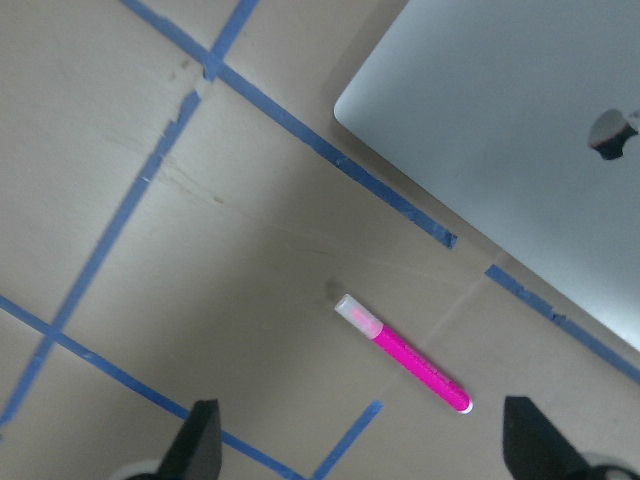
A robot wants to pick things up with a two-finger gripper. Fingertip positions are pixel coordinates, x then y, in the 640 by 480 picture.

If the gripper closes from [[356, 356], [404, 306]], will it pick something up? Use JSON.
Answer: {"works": true}

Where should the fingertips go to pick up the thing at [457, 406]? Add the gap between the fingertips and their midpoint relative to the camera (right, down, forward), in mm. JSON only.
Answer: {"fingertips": [[390, 370], [423, 339]], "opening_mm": 36, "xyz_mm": [65, 88, 358]}

